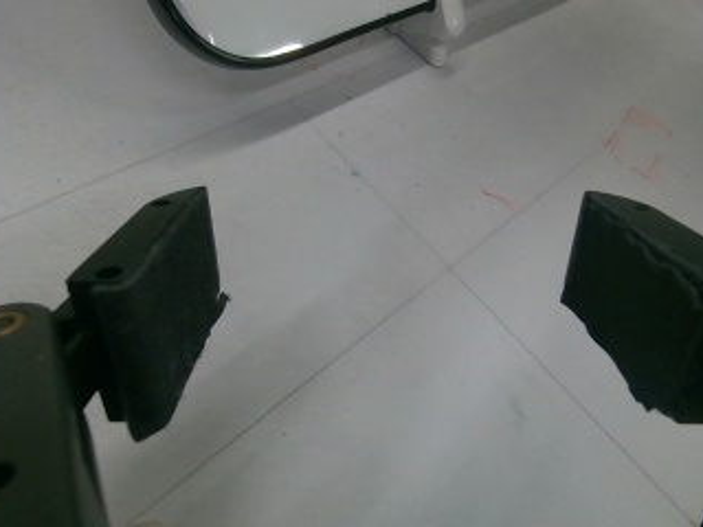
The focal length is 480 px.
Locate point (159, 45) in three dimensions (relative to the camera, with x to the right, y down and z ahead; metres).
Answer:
(-0.077, -0.088, 0.193)

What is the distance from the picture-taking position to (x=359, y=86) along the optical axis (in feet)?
0.672

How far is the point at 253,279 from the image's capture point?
0.493 feet

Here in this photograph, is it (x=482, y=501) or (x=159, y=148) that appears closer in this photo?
(x=482, y=501)

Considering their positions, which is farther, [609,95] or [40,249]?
[609,95]

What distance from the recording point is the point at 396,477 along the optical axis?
129mm

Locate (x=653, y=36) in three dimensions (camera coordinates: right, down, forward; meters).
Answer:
(0.183, -0.138, 0.282)

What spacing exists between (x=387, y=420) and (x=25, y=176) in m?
0.135

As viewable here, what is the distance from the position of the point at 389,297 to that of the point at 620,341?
0.261 feet

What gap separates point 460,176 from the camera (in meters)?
0.191

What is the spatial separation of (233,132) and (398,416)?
0.381 feet

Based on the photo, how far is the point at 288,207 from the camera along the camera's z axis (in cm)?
16.7

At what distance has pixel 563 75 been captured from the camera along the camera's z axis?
241 mm

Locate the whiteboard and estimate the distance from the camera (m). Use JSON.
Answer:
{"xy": [284, 23], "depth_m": 0.159}

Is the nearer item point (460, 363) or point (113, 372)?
point (113, 372)

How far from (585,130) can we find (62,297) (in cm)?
22.4

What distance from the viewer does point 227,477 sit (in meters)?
0.121

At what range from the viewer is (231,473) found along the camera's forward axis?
0.399ft
